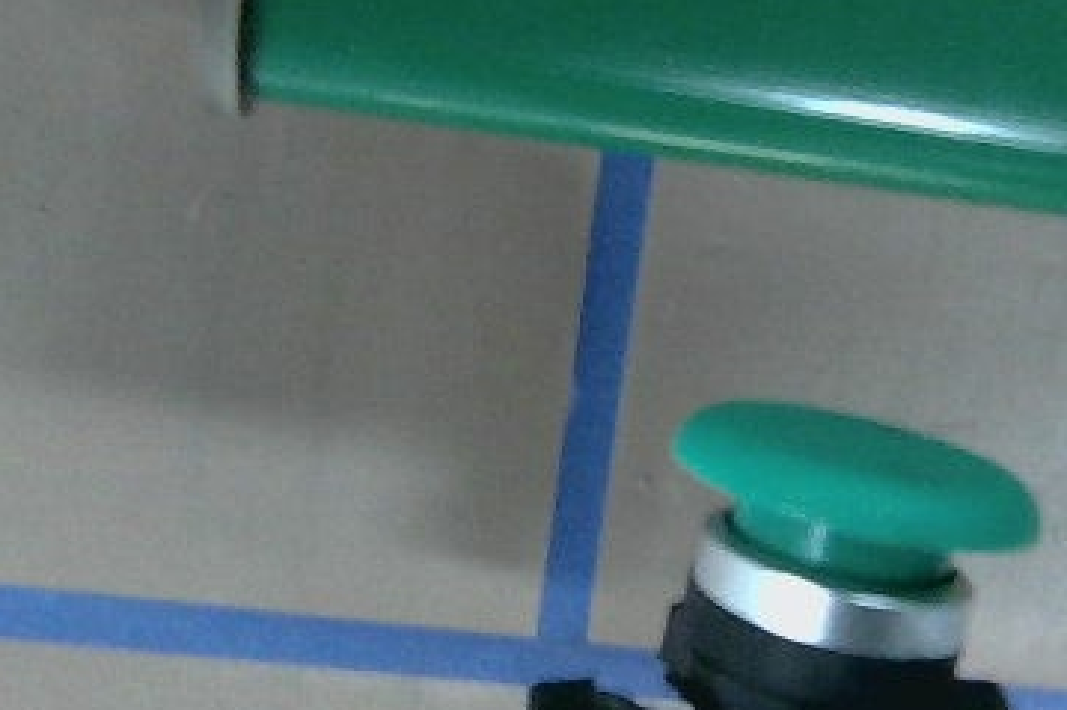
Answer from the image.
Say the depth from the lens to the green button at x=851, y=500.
15 cm

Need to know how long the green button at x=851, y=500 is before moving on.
4 cm

